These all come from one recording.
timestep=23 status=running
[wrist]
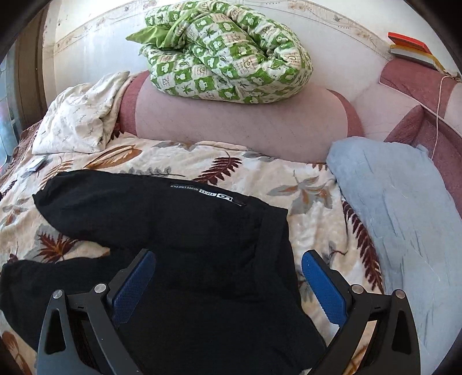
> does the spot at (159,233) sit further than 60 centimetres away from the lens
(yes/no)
no
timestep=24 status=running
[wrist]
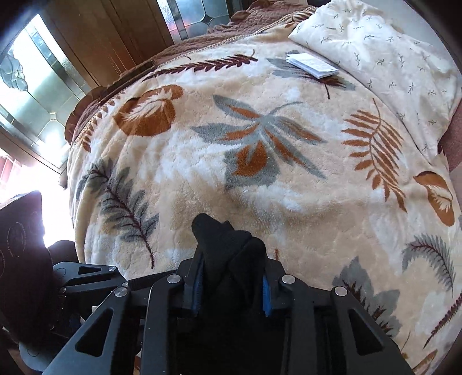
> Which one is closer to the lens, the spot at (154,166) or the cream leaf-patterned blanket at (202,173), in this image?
the cream leaf-patterned blanket at (202,173)
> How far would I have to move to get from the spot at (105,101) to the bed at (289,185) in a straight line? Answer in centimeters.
~40.8 centimetres
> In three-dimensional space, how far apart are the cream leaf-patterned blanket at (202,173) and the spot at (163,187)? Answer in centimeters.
~4.8 centimetres
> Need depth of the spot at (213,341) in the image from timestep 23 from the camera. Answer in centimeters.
~14.2 centimetres
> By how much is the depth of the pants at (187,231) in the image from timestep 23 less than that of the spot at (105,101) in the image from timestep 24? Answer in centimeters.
4.1 centimetres
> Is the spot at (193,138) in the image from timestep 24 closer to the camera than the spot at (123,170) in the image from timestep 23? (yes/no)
yes
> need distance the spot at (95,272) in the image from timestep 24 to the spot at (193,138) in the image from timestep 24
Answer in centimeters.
~17.9 centimetres
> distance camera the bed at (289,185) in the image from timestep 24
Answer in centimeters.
~17.1 centimetres
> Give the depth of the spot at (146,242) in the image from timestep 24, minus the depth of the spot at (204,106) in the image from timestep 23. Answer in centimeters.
-24.2 centimetres
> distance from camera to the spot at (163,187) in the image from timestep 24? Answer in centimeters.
~17.8 centimetres
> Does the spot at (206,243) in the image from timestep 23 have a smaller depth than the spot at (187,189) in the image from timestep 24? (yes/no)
no
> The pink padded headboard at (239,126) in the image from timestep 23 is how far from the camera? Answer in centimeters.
~43.4 centimetres
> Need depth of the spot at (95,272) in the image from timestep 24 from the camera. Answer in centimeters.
~11.0 centimetres
